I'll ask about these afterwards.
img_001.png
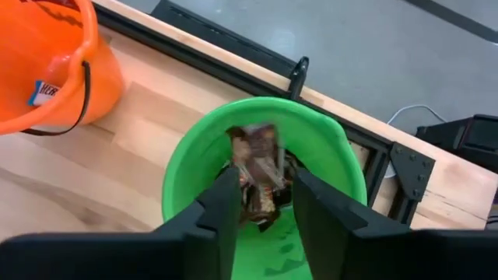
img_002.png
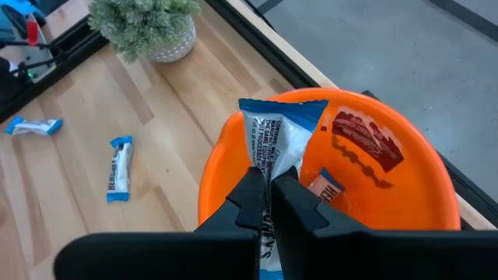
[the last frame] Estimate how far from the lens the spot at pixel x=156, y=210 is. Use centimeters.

33.9 centimetres

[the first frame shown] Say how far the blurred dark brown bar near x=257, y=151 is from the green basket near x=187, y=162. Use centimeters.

9.0 centimetres

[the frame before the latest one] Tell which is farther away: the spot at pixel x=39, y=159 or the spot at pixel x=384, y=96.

the spot at pixel x=384, y=96

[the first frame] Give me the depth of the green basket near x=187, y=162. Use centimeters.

21.9 centimetres

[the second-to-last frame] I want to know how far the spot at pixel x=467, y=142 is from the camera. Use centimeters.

85.8 centimetres

